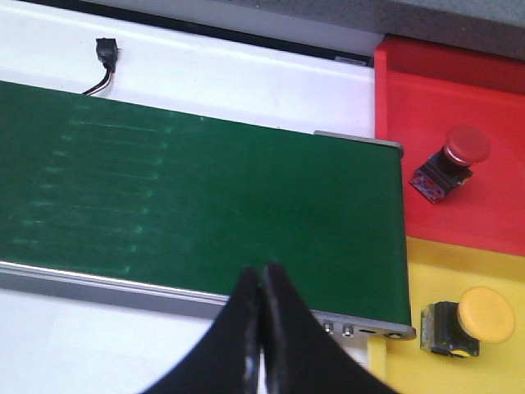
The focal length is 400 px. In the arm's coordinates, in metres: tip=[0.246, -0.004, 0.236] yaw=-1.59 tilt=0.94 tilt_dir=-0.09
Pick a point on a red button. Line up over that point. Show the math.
Red button: at (459, 152)
Going straight down, the gripper lands at: (248, 381)
Error right in the image ≈ 0.180 m
Error up in the image ≈ 0.176 m
Image right, in the arm's axes = (cos(yaw), sin(yaw)) = (cos(-1.59), sin(-1.59)) = (-0.019, -1.000)
Image up, in the arm's axes = (-sin(yaw), cos(yaw)) = (1.000, -0.019)
Move = error right * image right + error up * image up = 0.180 * (-0.019, -1.000) + 0.176 * (1.000, -0.019) = (0.173, -0.183) m
Goal = tip + move = (0.246, -0.004) + (0.173, -0.183) = (0.419, -0.187) m
Length of the move = sqrt(0.173^2 + (-0.183)^2) = 0.252 m
Lined up already (within 0.02 m)? 0.252 >= 0.02, so no
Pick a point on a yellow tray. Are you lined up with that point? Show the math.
Yellow tray: at (492, 271)
Going straight down, the gripper lands at: (248, 381)
Error right in the image ≈ 0.221 m
Error up in the image ≈ 0.098 m
Image right, in the arm's axes = (cos(yaw), sin(yaw)) = (cos(-1.59), sin(-1.59)) = (-0.019, -1.000)
Image up, in the arm's axes = (-sin(yaw), cos(yaw)) = (1.000, -0.019)
Move = error right * image right + error up * image up = 0.221 * (-0.019, -1.000) + 0.098 * (1.000, -0.019) = (0.094, -0.223) m
Goal = tip + move = (0.246, -0.004) + (0.094, -0.223) = (0.340, -0.227) m
Length of the move = sqrt(0.094^2 + (-0.223)^2) = 0.242 m
Lined up (within 0.02 m)? 0.242 >= 0.02, so no
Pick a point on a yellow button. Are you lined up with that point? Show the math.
Yellow button: at (480, 316)
Going straight down, the gripper lands at: (248, 381)
Error right in the image ≈ 0.156 m
Error up in the image ≈ 0.039 m
Image right, in the arm's axes = (cos(yaw), sin(yaw)) = (cos(-1.59), sin(-1.59)) = (-0.019, -1.000)
Image up, in the arm's axes = (-sin(yaw), cos(yaw)) = (1.000, -0.019)
Move = error right * image right + error up * image up = 0.156 * (-0.019, -1.000) + 0.039 * (1.000, -0.019) = (0.036, -0.157) m
Goal = tip + move = (0.246, -0.004) + (0.036, -0.157) = (0.282, -0.161) m
Length of the move = sqrt(0.036^2 + (-0.157)^2) = 0.161 m
Lined up (within 0.02 m)? 0.161 >= 0.02, so no
